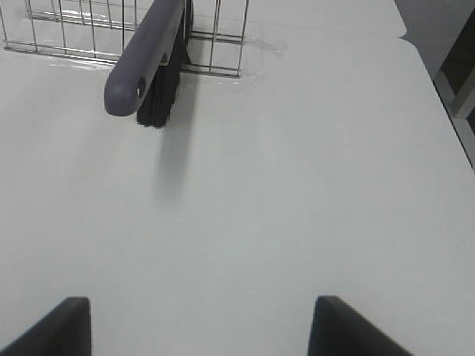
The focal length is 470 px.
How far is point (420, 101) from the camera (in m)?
0.598
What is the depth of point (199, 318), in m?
0.381
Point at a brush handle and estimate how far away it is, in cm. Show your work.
Pixel: (148, 51)
Edges: (128, 45), (159, 64)
Apparent size = √((159 − 128)² + (64 − 45)²) = 36 px
Real size ≈ 3.3 cm
Distance from the camera = focal length × real size ÷ apparent size = 470 × 3.3 ÷ 36 = 43.1 cm
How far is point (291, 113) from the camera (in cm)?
56.4
